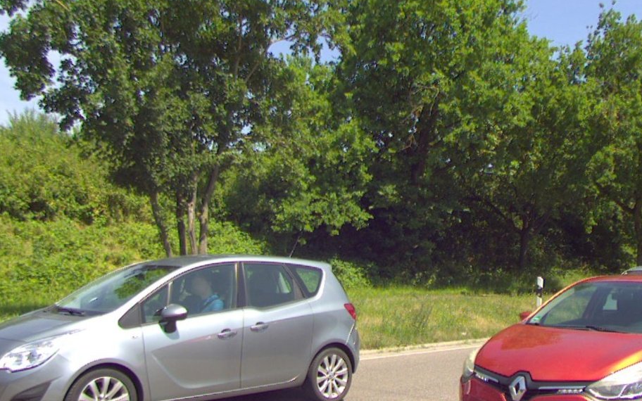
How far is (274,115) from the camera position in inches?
563

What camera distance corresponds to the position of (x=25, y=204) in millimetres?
21304

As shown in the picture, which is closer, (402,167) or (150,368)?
(150,368)

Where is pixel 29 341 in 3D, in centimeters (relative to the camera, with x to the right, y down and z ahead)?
(-243, 114, 575)

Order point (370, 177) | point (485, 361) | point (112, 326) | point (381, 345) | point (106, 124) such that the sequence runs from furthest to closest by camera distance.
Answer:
point (370, 177)
point (381, 345)
point (106, 124)
point (112, 326)
point (485, 361)

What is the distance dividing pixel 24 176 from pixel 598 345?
2038cm

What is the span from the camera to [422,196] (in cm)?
3017

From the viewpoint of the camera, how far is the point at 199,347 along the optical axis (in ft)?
21.2

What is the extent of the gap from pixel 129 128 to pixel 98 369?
662cm

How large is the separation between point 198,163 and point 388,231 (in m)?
17.0

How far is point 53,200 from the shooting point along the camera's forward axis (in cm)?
2228

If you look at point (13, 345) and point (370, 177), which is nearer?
point (13, 345)

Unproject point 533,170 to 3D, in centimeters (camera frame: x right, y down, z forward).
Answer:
(857, -111, 2832)

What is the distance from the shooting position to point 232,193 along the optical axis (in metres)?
27.5

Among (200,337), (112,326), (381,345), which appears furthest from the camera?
(381,345)

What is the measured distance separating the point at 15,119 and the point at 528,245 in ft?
94.0

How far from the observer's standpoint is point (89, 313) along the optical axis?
622 centimetres

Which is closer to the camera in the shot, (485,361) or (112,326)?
(485,361)

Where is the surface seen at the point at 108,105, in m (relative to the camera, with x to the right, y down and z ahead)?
(-3.39, -1.45, 11.31)

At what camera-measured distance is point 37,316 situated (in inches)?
244

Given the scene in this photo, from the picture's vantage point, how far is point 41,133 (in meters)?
25.6

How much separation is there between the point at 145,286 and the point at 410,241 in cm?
2187

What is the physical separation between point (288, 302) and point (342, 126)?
17963 millimetres
